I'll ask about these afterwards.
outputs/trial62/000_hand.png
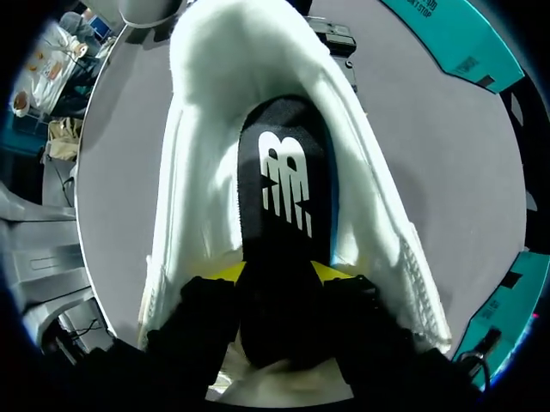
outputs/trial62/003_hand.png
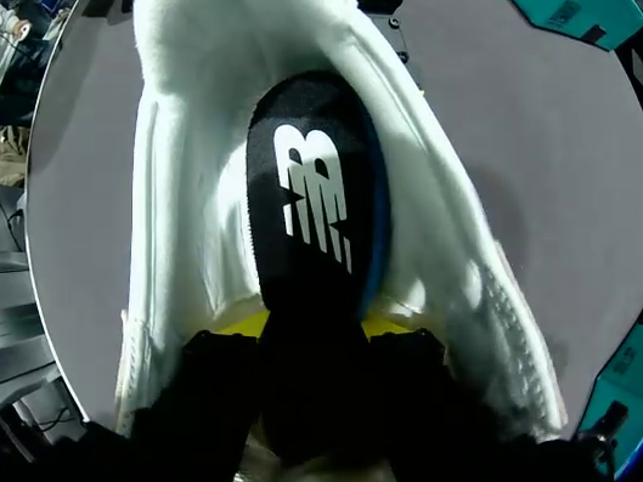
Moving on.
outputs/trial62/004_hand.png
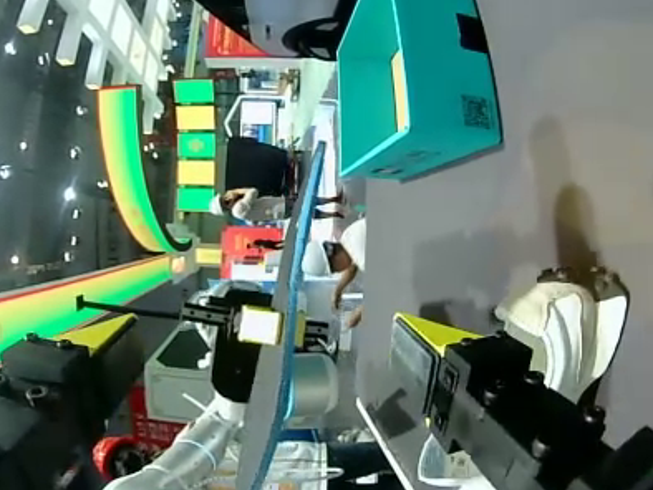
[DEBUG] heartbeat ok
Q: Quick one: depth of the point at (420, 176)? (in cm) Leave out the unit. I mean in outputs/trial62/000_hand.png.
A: 13.2
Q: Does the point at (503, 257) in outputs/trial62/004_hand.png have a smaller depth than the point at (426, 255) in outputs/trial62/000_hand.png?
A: No
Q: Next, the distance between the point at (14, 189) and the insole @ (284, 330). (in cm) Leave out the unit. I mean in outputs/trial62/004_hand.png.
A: 661.3
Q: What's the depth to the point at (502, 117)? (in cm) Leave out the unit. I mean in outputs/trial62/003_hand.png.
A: 13.0
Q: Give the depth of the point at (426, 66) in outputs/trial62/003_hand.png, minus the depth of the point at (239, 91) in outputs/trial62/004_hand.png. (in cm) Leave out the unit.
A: -670.4
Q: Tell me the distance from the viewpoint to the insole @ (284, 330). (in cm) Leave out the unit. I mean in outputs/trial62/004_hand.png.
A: 21.4
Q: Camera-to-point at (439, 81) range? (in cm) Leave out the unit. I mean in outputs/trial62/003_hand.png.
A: 13.2
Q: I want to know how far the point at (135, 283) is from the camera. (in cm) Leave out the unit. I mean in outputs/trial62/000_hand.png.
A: 14.8
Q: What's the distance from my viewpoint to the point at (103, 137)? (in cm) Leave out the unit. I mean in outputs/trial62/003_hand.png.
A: 14.4
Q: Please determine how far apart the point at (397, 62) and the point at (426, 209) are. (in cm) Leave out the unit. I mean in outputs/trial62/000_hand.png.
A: 17.5
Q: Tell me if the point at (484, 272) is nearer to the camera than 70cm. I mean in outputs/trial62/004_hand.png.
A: Yes
